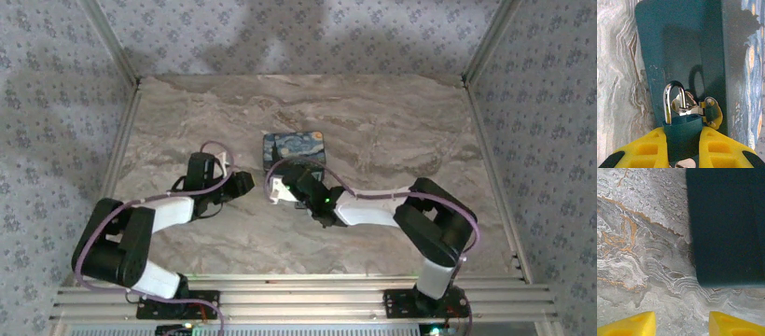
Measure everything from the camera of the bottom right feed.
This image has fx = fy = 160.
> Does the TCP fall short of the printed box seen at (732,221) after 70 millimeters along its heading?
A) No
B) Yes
A
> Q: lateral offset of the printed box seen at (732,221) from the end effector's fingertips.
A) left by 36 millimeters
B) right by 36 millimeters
B
